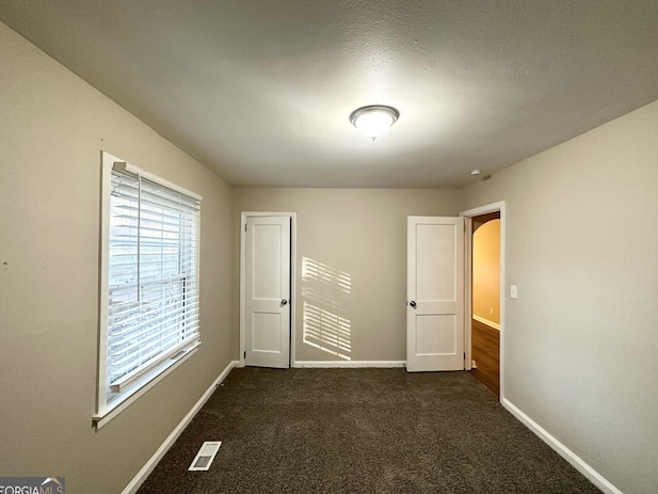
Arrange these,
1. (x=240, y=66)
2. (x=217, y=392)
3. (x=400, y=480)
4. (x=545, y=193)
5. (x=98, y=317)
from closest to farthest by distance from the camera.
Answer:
(x=240, y=66)
(x=98, y=317)
(x=400, y=480)
(x=545, y=193)
(x=217, y=392)

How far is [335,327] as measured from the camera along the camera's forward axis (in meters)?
3.59

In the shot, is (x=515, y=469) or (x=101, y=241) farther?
(x=515, y=469)

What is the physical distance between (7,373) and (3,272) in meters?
0.39

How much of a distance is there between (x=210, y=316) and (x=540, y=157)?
3543mm

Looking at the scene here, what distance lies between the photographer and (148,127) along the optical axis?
6.03 feet

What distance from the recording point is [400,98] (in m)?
1.45

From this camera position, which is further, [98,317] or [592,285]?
[592,285]

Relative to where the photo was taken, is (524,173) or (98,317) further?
(524,173)

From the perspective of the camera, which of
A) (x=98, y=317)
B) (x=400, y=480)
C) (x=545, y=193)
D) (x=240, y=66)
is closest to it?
(x=240, y=66)

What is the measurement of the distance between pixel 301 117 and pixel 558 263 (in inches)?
89.5

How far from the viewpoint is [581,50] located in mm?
1081

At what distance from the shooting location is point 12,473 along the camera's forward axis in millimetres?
1032

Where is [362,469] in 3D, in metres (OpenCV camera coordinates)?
(0.24, 1.60, 1.87)

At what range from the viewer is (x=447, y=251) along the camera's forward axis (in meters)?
3.46

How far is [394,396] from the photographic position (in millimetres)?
2847

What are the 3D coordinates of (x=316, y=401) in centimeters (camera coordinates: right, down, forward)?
(-13, 161, 273)

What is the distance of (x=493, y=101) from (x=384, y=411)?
2695 millimetres

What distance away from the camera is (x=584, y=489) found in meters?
1.72

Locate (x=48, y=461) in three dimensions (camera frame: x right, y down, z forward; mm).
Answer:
(-1240, 947, 1159)

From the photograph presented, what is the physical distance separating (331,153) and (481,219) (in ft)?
8.38

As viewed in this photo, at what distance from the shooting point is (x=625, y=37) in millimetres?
1012

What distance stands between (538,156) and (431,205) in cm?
145
